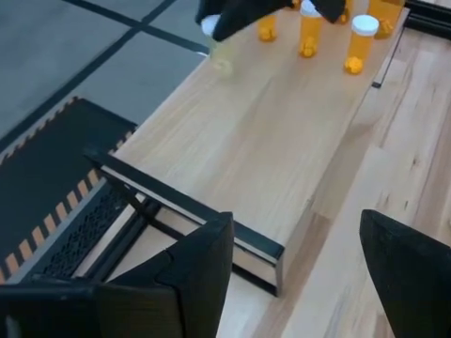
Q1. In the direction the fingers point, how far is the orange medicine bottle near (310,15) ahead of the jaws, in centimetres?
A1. Approximately 27.0 centimetres.

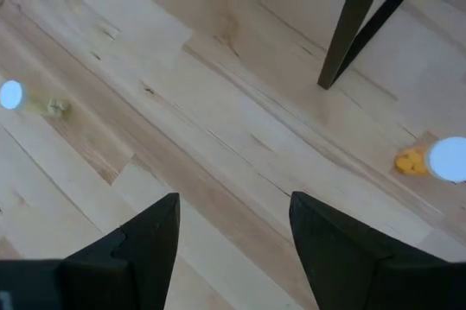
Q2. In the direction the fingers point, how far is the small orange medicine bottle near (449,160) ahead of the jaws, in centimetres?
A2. Approximately 5.5 centimetres.

